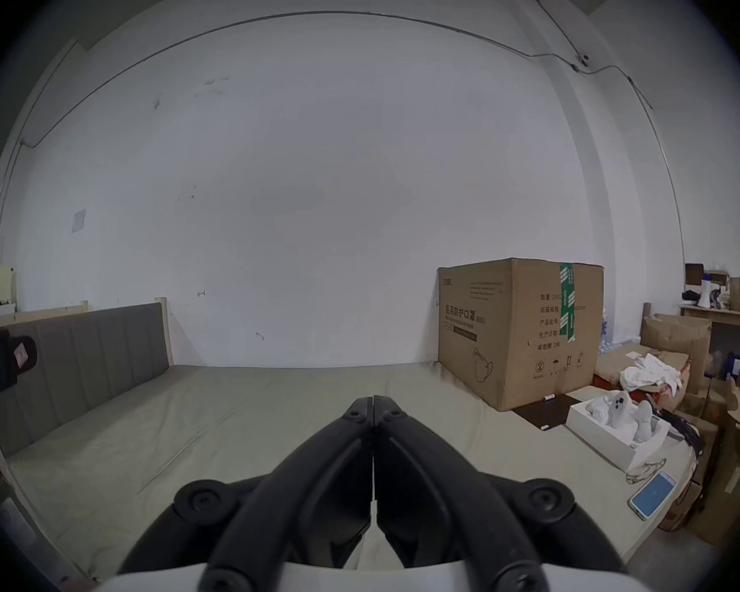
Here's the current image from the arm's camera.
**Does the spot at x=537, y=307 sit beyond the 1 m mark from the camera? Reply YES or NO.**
NO

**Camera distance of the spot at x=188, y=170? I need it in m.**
I'd estimate 1.053 m.

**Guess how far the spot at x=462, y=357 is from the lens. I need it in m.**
0.983 m, roughly.

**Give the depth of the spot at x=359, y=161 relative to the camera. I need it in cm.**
Close to 116.8 cm.

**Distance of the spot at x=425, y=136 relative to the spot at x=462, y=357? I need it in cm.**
The distance is about 120.2 cm.

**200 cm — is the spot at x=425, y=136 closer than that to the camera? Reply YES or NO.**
YES

